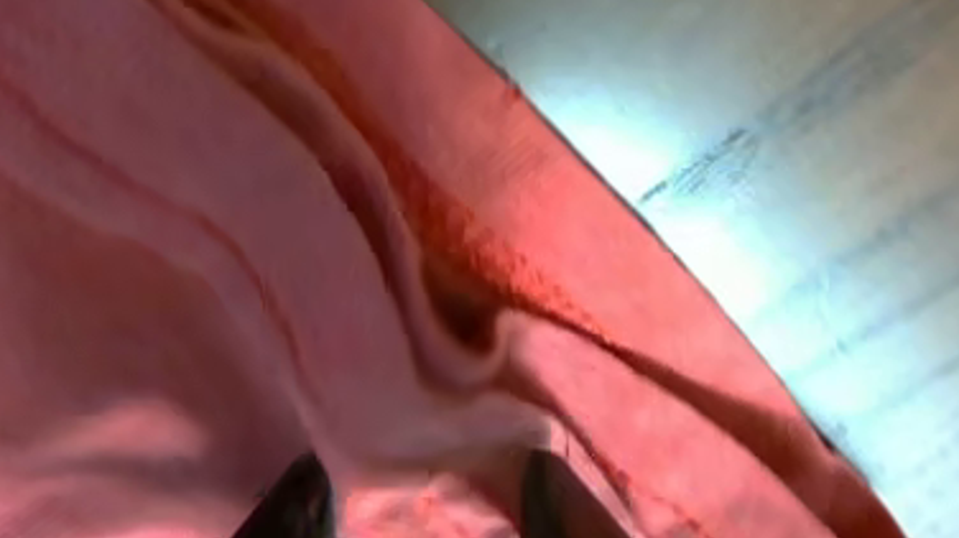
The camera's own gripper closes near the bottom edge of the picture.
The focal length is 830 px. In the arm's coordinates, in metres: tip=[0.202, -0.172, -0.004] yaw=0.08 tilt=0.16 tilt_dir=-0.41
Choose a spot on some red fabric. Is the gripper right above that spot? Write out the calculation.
Red fabric: at (103, 218)
Spot straight below the gripper: (418, 515)
Offset right in the picture ≈ -0.029 m
Offset up in the picture ≈ 0.038 m
Picture right, in the arm's axes = (cos(yaw), sin(yaw)) = (cos(0.08), sin(0.08)) = (0.997, 0.080)
Picture up, in the arm's axes = (-sin(yaw), cos(yaw)) = (-0.080, 0.997)
Move = offset right × picture right + offset up × picture up = -0.029 × (0.997, 0.080) + 0.038 × (-0.080, 0.997) = (-0.032, 0.036) m
Target = tip + move = (0.202, -0.172) + (-0.032, 0.036) = (0.170, -0.136) m
Length of the move = √((-0.032)² + 0.036²) = 0.048 m
Lined up (within 0.02 m)? 0.048 ≥ 0.02, so no
